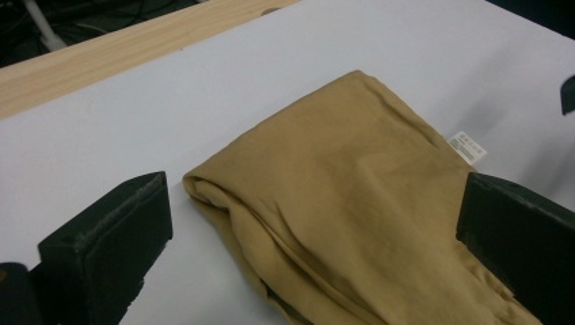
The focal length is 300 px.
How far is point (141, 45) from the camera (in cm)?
31.8
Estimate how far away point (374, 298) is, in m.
0.150
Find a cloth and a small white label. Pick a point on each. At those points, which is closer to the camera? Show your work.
Cloth: pixel (328, 194), depth: about 19.3 cm
Small white label: pixel (469, 150), depth: about 21.7 cm
Depths: 19.3 < 21.7
Closer: cloth
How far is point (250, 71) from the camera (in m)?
0.278
